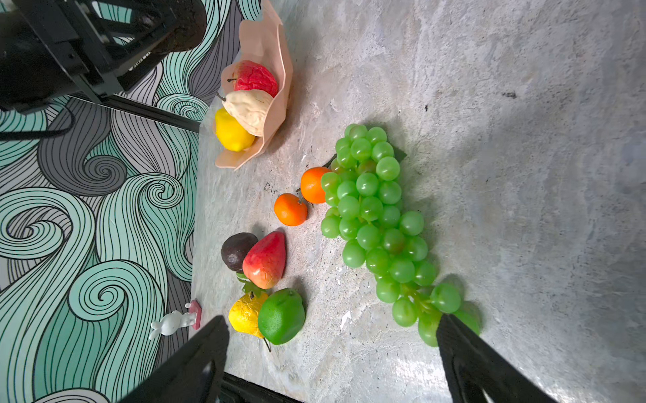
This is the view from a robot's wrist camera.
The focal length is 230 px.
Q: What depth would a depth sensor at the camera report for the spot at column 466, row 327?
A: 8.4 centimetres
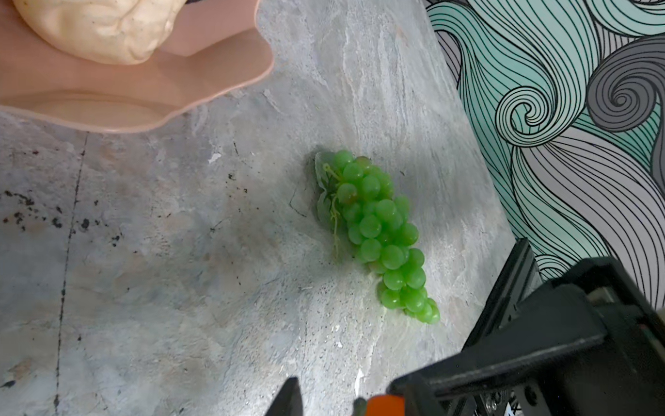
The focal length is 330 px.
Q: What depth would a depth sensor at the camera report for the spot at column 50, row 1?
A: 14.8 centimetres
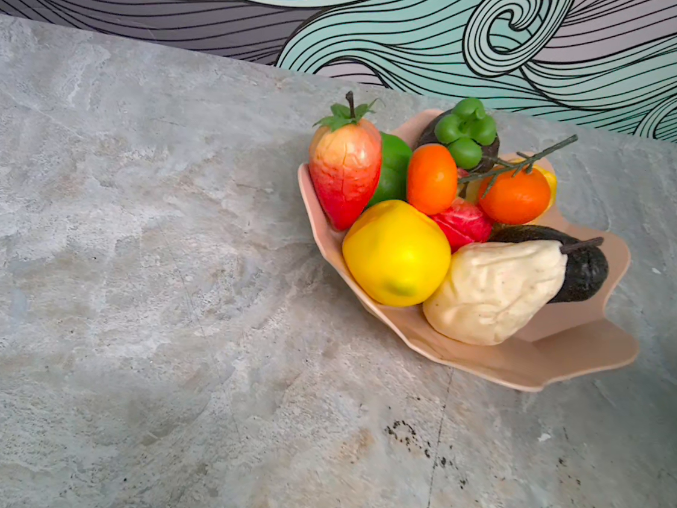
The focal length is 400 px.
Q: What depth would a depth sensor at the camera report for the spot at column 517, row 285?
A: 28.0 centimetres
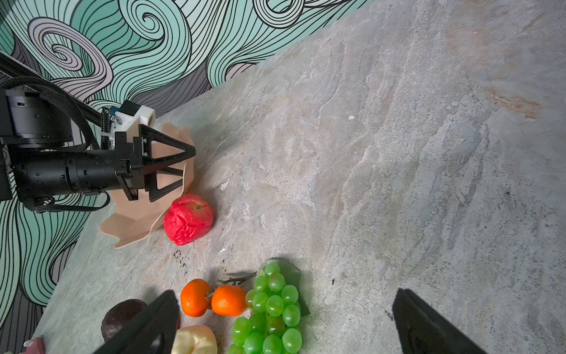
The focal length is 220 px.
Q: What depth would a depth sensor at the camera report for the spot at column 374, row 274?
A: 22.5 centimetres
